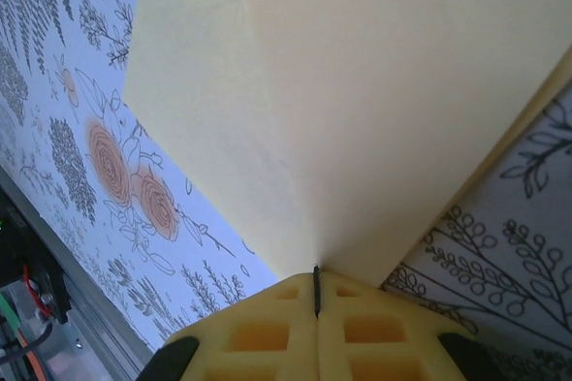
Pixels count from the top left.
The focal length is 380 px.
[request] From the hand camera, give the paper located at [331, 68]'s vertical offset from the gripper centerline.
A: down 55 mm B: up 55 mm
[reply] B: up 55 mm
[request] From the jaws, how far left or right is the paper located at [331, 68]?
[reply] right 2 mm
